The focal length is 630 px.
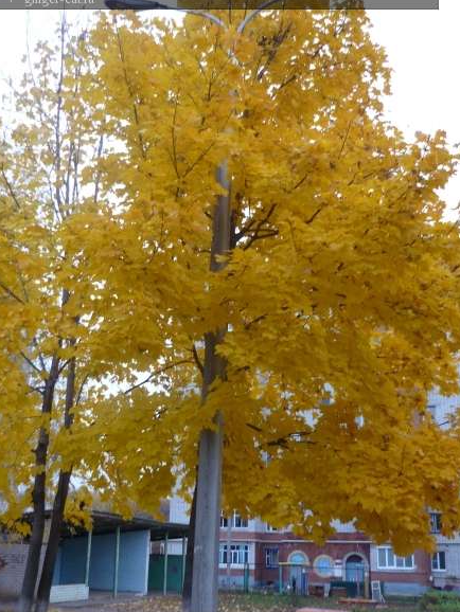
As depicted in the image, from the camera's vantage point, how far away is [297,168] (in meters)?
5.24

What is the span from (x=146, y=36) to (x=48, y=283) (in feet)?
8.92

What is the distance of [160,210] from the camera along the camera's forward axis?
16.1 feet

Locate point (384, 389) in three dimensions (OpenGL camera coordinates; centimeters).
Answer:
(148, -80, -608)

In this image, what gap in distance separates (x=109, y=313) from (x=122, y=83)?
2538mm

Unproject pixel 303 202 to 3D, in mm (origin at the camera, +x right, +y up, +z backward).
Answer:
(636, 893, -5474)

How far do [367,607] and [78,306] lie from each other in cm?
1989

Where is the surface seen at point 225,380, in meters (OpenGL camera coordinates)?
(-0.04, -0.70, -5.88)

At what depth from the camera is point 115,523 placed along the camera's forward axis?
22535 mm

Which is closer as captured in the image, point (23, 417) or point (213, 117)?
point (213, 117)

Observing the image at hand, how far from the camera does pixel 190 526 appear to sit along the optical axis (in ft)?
29.1

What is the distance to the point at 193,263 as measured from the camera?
589 centimetres

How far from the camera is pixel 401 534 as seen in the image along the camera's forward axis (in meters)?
6.07

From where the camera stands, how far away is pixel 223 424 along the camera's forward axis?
5788mm

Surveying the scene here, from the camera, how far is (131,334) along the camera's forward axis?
5.13 m

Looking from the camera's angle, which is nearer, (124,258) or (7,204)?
(124,258)

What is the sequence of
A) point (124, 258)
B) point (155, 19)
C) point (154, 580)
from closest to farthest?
point (124, 258) < point (155, 19) < point (154, 580)

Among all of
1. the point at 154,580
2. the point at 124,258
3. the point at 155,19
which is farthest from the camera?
the point at 154,580

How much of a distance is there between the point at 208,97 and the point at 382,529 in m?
4.40

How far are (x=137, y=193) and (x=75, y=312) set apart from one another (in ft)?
4.01

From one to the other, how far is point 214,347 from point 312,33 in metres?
3.80

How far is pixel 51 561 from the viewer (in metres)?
8.54

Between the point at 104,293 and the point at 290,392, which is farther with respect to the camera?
the point at 290,392
